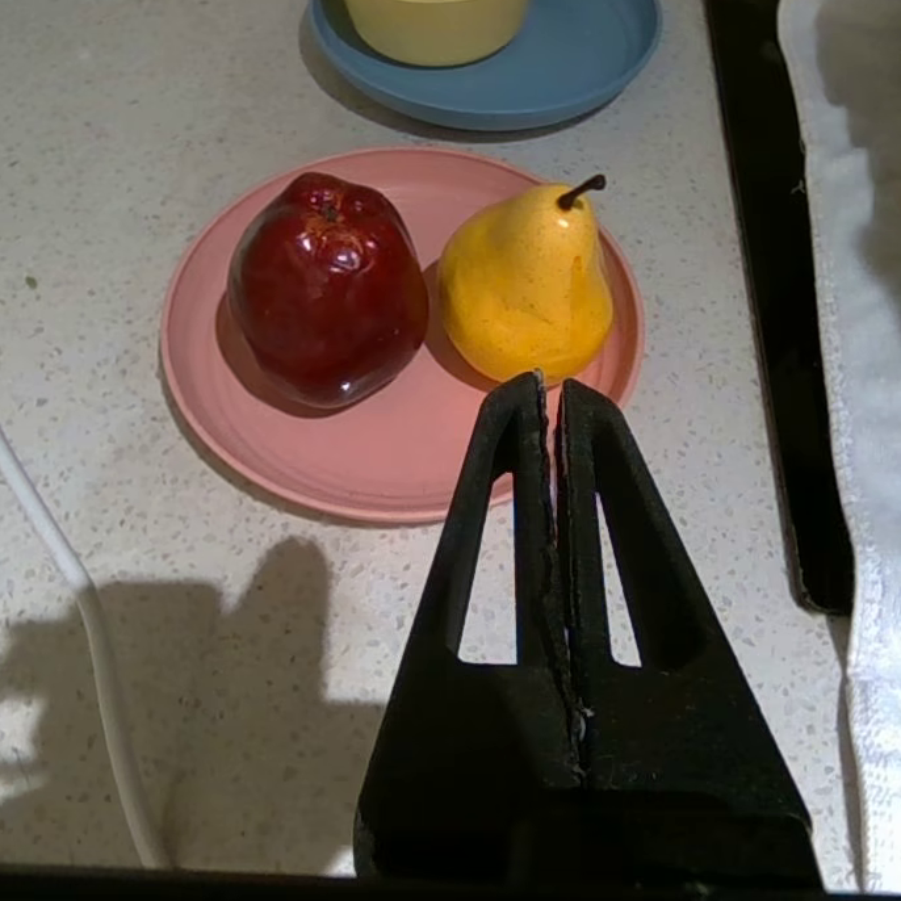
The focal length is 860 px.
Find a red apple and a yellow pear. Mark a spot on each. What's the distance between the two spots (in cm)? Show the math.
Red apple: pixel (329, 301), depth ~ 28.8 cm
Yellow pear: pixel (522, 272), depth ~ 30.7 cm
Gap across the image ~ 6.8 cm
Depth gap = 30.7 - 28.8 = 1.9 cm
Distance = sqrt(gap across the image**2 + depth gap**2) = sqrt(6.8**2 + 1.9**2) = 7.1 cm
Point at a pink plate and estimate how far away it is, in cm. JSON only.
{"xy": [357, 462], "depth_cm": 33.2}
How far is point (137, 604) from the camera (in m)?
0.304
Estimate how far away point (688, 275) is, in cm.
41.2
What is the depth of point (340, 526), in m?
0.325
